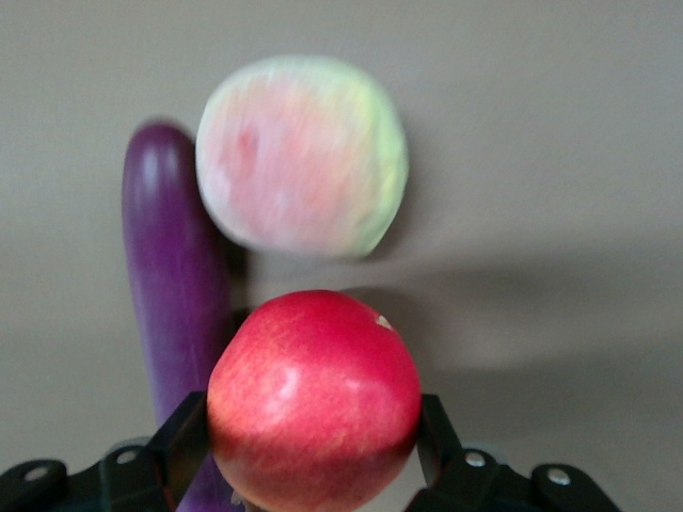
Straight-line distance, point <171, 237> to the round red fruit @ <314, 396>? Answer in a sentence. A string stretched from point <171, 237> to the round red fruit @ <314, 396> would measure 8.8 cm.
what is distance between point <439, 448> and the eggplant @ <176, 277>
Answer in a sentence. A string stretched from point <439, 448> to the eggplant @ <176, 277> would measure 11.7 cm.
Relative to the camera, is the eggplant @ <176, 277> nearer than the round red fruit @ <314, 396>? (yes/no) no
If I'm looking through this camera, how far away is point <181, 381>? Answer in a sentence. The scene depth at point <181, 381> is 17.4 cm.
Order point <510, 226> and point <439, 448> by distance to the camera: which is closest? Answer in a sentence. In this photo, of point <510, 226> and point <439, 448>, the one closer to the camera is point <439, 448>.
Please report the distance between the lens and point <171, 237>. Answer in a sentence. The z-distance from the camera to point <171, 237> is 16.3 cm.
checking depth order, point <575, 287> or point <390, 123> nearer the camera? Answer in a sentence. In this photo, of point <575, 287> and point <390, 123>, the one closer to the camera is point <390, 123>.
